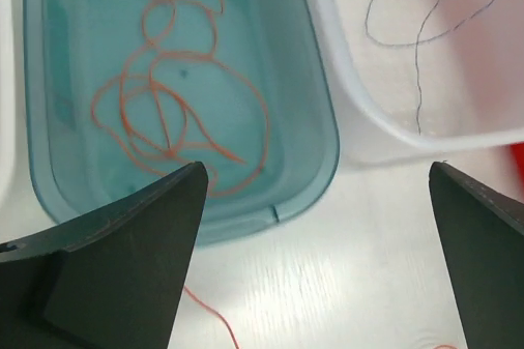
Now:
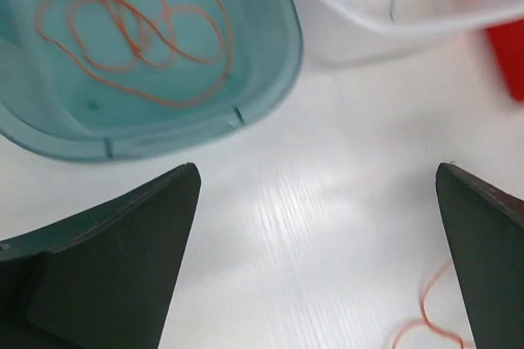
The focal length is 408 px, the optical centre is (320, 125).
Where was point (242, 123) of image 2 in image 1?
[277, 222]
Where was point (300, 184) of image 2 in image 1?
[323, 285]
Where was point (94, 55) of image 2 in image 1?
[139, 141]
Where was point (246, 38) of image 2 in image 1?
[282, 135]
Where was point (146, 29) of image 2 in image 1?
[189, 120]
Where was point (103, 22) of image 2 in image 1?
[151, 111]
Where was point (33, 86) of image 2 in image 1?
[80, 169]
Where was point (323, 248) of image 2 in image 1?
out of view
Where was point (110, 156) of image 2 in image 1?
hidden
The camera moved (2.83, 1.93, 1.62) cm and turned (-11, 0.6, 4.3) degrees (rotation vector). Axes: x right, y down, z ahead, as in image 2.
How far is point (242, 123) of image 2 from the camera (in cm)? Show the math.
Same point in image 1: (277, 222)
Lens distortion: small
Without the rotation = (277, 222) rotated by (11, -0.6, -4.3) degrees = (278, 145)
Parallax in x = 278 − 242 = 36 px
Pixels from centre = 278 − 320 = -42 px
Depth = (focal length × move right − pixels from centre × move ahead) ÷ parallax = (408 × 2.83 − (-42) × 1.62) ÷ 36 = (1154.64 − (-68.04)) ÷ 36 = 1222.68 ÷ 36 = 34.0 cm
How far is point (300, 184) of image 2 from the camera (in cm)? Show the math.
Same point in image 1: (323, 285)
Lens distortion: small
Without the rotation = (323, 285) rotated by (11, -0.6, -4.3) degrees = (327, 200)
Parallax in x = 327 − 300 = 27 px
Pixels from centre = 327 − 320 = 7 px
Depth = (focal length × move right − pixels from centre × move ahead) ÷ parallax = (408 × 2.83 − 7 × 1.62) ÷ 27 = (1154.64 − 11.34) ÷ 27 = 1143.3 ÷ 27 = 42.3 cm
